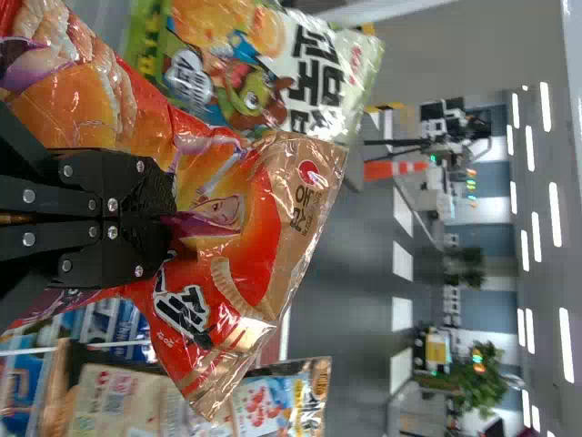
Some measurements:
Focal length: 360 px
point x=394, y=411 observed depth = 496.9 centimeters
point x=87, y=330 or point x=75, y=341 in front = Point x=75, y=341
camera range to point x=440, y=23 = 37.8 centimeters
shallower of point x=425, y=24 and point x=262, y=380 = Point x=262, y=380
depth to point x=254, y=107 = 31.2 centimeters
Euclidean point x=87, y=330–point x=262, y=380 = 18.5 centimeters
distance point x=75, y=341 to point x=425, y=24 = 43.9 centimeters
